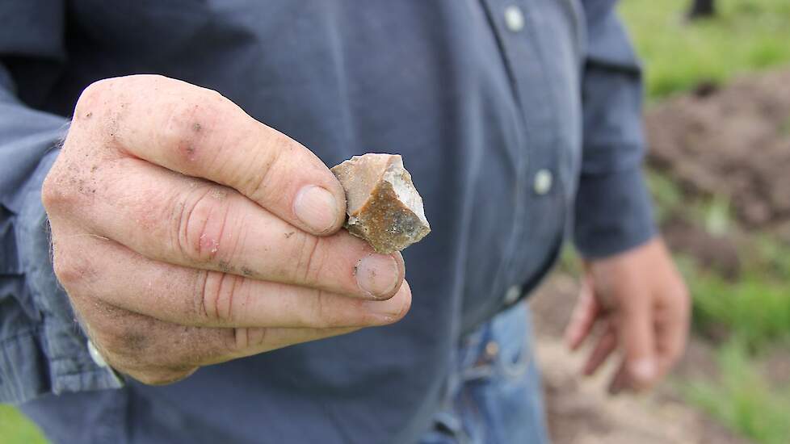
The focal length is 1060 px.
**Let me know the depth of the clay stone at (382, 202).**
285 mm

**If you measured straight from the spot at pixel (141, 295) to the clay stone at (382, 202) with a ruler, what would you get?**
67 mm

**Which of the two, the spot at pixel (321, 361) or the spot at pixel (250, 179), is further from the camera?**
the spot at pixel (321, 361)

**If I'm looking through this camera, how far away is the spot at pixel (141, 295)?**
267 mm

